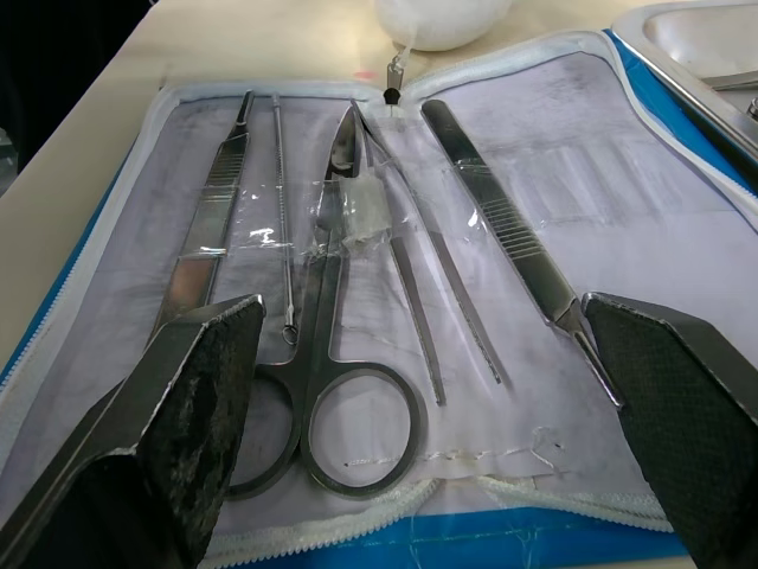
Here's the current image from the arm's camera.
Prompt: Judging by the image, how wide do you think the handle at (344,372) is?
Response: ~2.2 cm

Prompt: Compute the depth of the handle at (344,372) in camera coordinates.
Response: ~9.2 cm

